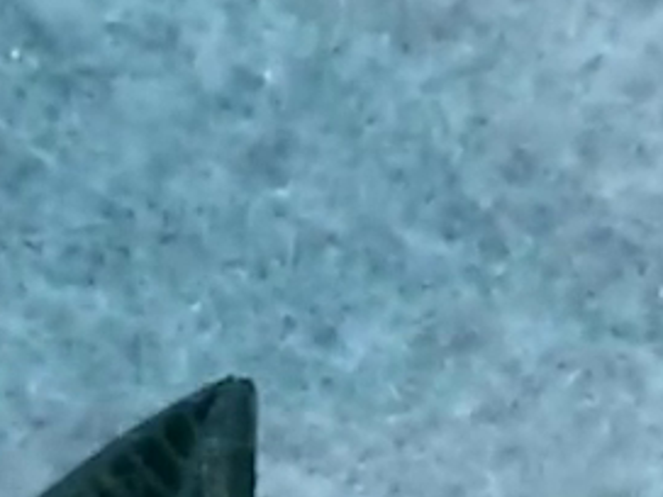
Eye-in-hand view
Guess how far the surface at (517, 25) is from the lens.
a) 33.5 cm
b) 11.7 cm
c) 19.8 cm
b
what depth is the surface at (3, 69) at
a) 11.6 cm
b) 6.6 cm
a
depth from camera for the surface at (357, 432)
a) 5.8 cm
b) 54.9 cm
c) 26.0 cm
d) 12.3 cm
d
